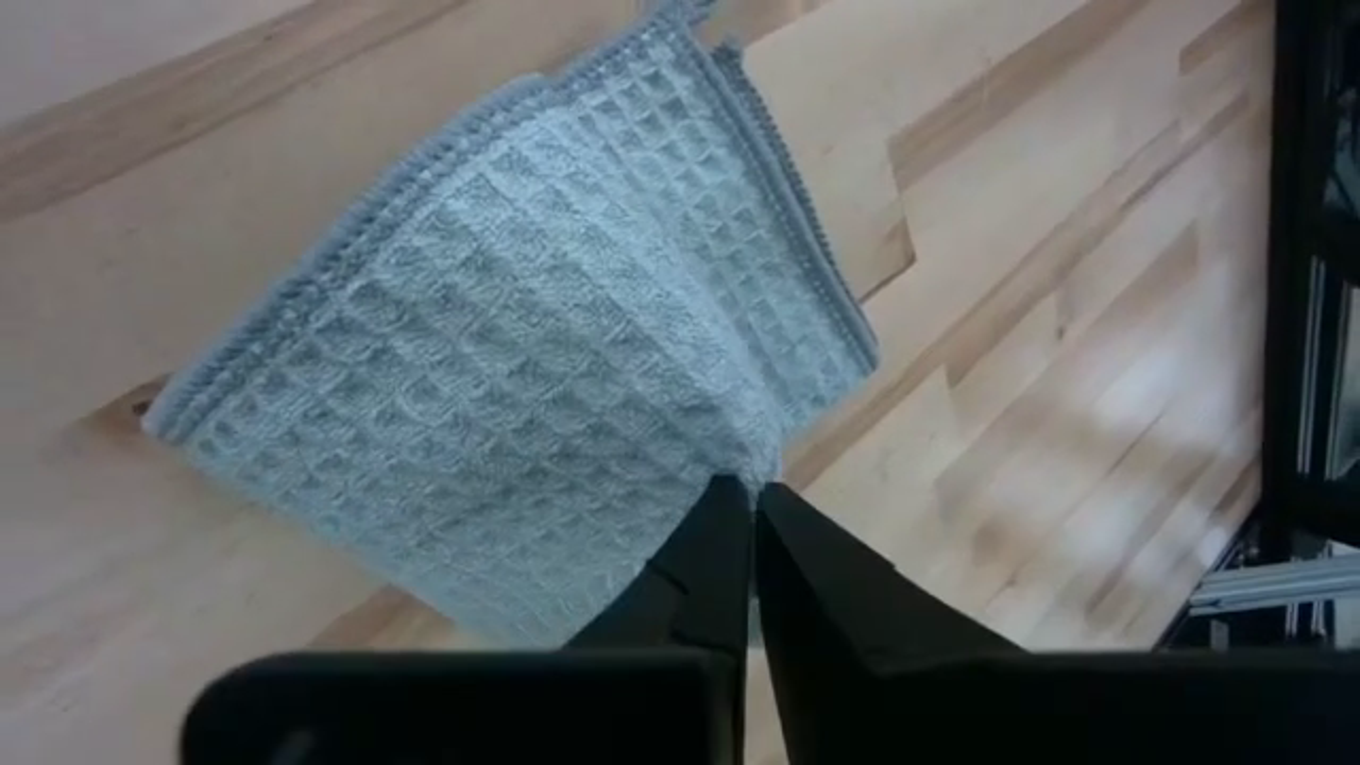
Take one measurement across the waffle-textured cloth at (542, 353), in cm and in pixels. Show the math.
Real size ≈ 13.1 cm
Endpoints: (316, 528), (791, 162)
Size in pixels = √((791 - 316)² + (528 - 162)²) = 600 px
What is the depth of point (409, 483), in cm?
11.9
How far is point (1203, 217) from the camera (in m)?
0.350
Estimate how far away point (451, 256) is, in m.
0.105
